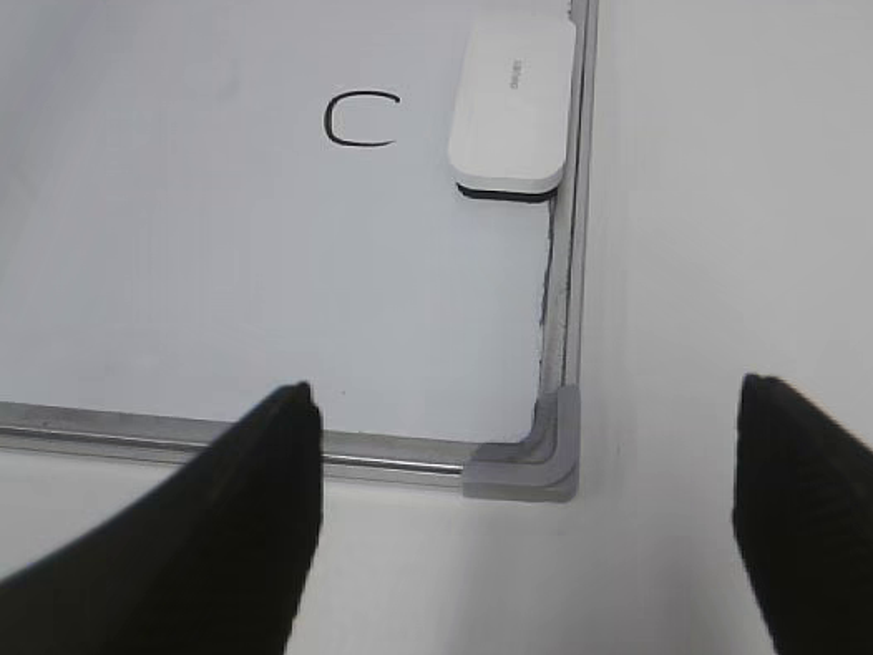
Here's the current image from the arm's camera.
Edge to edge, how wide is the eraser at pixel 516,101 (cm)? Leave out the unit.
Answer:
6.1
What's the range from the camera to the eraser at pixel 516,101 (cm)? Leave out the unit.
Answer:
43.5
